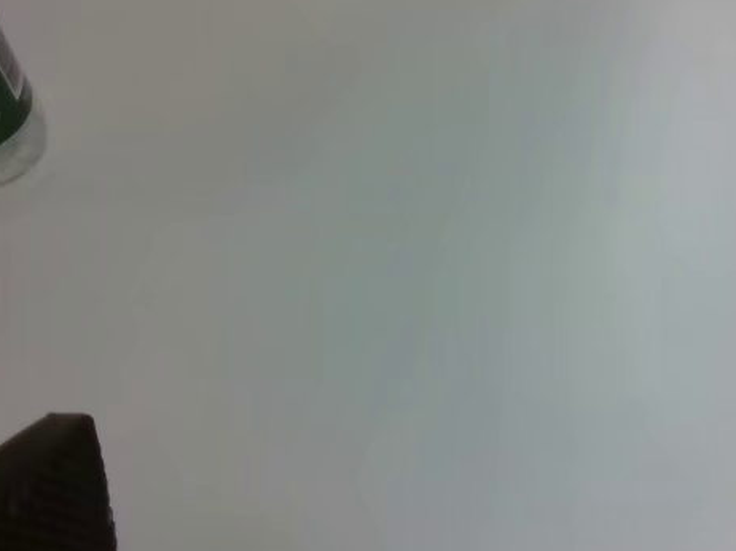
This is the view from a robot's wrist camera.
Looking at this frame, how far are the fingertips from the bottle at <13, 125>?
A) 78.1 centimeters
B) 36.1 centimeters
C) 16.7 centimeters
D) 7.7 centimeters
B
